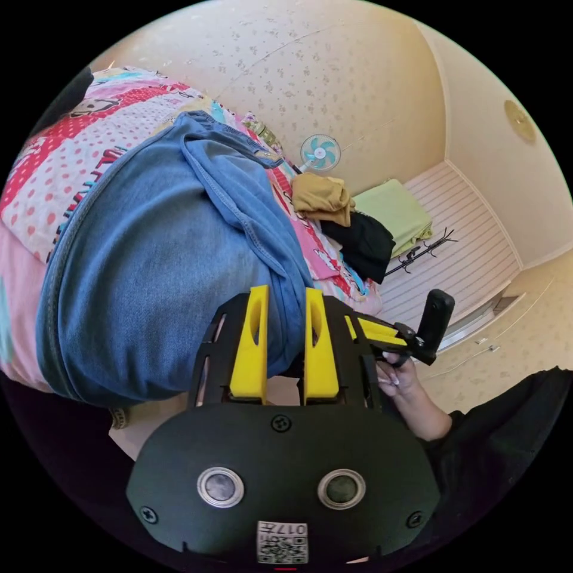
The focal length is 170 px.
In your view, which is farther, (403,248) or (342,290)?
(403,248)

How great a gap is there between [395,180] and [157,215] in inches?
122.63

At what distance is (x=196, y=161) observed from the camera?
168mm

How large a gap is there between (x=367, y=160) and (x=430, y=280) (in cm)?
191.4

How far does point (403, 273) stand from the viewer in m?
2.28

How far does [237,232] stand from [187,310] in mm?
116

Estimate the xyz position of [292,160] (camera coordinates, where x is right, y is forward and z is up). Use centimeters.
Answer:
(2.4, 149.5, 142.7)

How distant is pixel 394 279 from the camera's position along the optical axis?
94.59 inches

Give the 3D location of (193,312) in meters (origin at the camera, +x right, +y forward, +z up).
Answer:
(-0.077, 0.122, -0.016)

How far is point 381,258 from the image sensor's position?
2.662ft

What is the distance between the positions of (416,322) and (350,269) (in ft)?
6.87

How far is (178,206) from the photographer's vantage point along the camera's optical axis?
138 mm

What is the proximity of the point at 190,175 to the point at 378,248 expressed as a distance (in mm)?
899

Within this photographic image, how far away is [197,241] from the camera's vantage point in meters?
0.14

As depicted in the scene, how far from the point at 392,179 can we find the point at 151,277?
3.14 metres

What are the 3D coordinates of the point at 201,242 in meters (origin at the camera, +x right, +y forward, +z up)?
(-0.087, 0.148, 0.049)

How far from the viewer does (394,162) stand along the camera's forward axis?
5.726 feet

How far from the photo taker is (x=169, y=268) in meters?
0.12

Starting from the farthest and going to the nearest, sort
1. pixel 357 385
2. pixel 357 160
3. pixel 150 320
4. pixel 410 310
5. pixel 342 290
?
pixel 410 310 → pixel 357 160 → pixel 342 290 → pixel 150 320 → pixel 357 385

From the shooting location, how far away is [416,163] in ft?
5.71

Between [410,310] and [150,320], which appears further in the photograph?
[410,310]

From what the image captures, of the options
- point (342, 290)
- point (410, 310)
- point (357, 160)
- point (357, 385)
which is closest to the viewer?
point (357, 385)

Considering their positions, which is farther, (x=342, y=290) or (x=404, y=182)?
(x=404, y=182)
